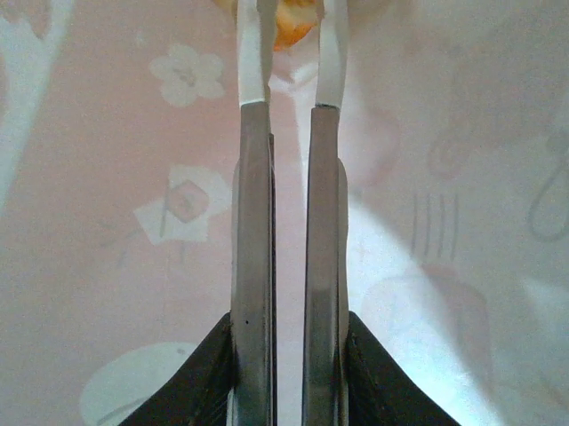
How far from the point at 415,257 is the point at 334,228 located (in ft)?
0.345

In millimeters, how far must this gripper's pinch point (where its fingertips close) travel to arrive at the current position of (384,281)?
100

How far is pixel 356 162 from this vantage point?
19.4cm

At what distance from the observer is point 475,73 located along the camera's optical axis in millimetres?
153

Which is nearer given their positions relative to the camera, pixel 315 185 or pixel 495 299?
pixel 315 185

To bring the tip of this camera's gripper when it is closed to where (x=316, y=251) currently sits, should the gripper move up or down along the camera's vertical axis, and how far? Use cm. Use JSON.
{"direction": "up", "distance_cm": 2.3}

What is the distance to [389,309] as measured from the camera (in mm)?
180

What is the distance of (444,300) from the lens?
161 millimetres

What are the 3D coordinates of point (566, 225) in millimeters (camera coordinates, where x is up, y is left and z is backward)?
(-6, -107, -131)

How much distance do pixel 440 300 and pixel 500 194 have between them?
0.179 feet

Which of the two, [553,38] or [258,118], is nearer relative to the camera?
[258,118]

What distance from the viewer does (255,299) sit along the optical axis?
77mm

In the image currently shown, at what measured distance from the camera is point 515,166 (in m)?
0.143

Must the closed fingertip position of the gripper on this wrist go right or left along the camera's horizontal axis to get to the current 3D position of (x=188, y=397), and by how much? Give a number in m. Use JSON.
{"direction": "left", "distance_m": 0.018}

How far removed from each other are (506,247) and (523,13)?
0.096 meters

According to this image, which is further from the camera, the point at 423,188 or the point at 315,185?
the point at 423,188

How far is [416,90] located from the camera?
17.1 cm

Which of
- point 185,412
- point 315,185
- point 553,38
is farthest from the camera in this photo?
point 553,38

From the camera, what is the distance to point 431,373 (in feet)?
0.541

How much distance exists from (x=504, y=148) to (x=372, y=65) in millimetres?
81

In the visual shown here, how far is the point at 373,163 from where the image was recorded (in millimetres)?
187

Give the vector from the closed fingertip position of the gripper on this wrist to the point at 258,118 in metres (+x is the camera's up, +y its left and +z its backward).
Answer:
(0.056, 0.008, 0.007)

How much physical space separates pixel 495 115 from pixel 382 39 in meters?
0.073

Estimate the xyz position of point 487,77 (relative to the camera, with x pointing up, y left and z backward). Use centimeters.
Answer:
(5.8, -8.8, -15.0)

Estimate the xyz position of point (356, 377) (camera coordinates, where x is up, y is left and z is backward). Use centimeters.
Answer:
(-3.4, -1.4, -7.0)

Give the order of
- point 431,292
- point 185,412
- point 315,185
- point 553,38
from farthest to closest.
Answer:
point 431,292 > point 553,38 > point 315,185 > point 185,412

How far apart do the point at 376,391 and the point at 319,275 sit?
2.7 cm
